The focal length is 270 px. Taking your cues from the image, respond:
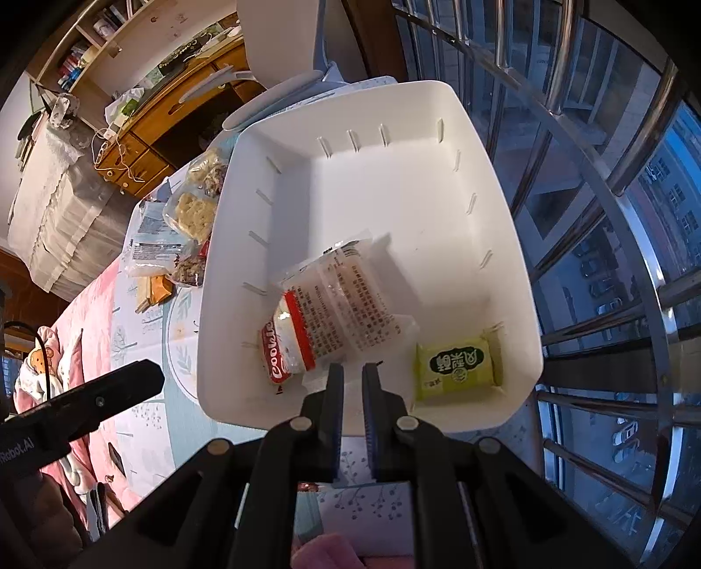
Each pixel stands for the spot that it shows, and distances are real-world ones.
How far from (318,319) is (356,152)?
0.229 metres

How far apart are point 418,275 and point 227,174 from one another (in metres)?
0.222

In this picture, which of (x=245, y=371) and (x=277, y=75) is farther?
(x=277, y=75)

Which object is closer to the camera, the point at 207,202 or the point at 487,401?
the point at 487,401

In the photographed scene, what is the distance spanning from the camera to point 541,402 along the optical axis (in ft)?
1.403

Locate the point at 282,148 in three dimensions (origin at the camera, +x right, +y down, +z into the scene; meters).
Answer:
(-0.089, -0.197, 0.298)

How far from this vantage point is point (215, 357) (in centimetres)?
20.6

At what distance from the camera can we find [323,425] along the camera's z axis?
8.0 cm

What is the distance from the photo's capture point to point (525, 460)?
17.8 cm

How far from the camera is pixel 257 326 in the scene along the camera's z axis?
0.269m

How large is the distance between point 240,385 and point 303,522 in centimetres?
17.0

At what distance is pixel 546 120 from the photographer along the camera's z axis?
0.645 ft

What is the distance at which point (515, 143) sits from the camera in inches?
30.61

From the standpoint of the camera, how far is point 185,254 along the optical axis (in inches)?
12.69

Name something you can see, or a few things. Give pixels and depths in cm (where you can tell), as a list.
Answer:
- small green packet (456, 363): 20.2 cm
- white bin (504, 219): 15.7 cm
- red-and-clear cookie packet (333, 315)
- wooden desk (154, 131): 76.9 cm

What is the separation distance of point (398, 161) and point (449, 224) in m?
0.106

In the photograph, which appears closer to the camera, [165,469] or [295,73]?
[165,469]

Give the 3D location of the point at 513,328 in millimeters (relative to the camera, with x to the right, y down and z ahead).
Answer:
(116, 20, 166)
